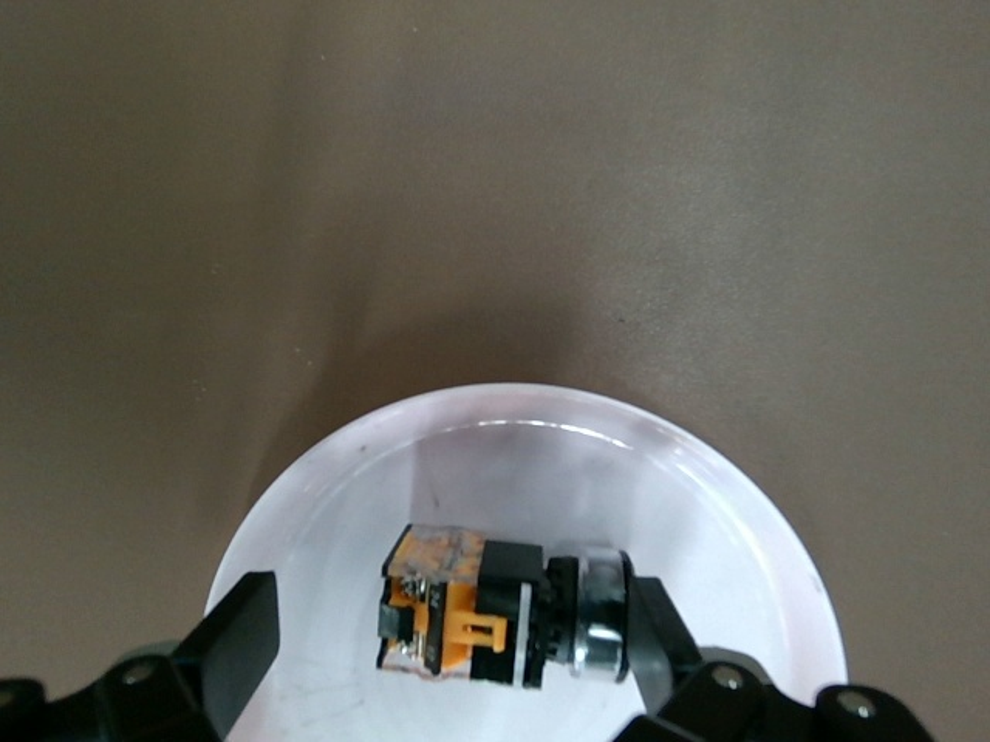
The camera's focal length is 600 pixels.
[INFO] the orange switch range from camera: 0.150 m
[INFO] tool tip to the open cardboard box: Can't see any open cardboard box
